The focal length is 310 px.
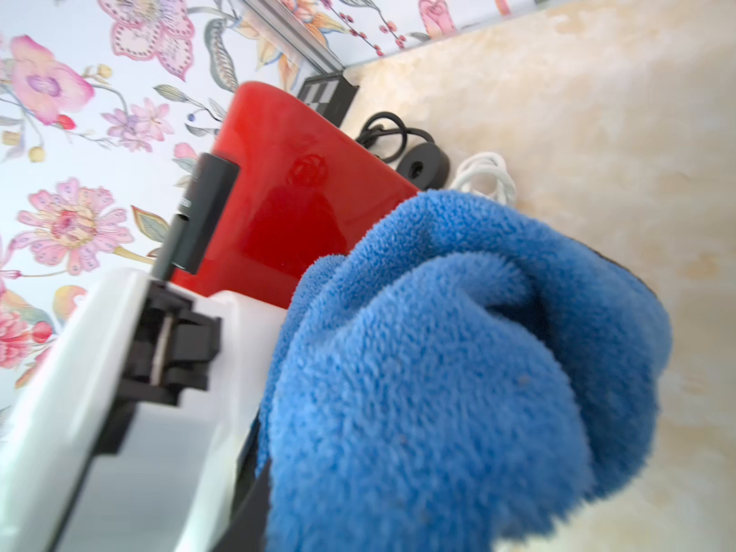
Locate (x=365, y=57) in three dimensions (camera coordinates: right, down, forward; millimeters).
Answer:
(-7, -372, 552)

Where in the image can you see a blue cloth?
(458, 358)

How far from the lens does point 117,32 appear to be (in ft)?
1.411

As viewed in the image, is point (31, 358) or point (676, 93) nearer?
point (676, 93)

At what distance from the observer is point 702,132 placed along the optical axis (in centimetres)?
19.0

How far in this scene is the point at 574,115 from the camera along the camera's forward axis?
0.801 ft

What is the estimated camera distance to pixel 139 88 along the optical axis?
0.466 meters

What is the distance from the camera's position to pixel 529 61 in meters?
0.287

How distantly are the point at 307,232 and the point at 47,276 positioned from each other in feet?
1.837

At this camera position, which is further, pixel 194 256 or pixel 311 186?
pixel 311 186

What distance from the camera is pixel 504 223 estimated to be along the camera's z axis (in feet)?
0.224

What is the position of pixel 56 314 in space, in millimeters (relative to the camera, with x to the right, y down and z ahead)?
(-549, 64, 497)

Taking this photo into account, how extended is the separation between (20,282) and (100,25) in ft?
1.319

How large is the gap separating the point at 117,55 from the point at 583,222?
0.647 meters

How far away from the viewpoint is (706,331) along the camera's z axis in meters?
0.168

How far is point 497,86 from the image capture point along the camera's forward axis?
30.5 cm

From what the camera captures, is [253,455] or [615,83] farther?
[615,83]

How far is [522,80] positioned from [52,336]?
30.67 inches
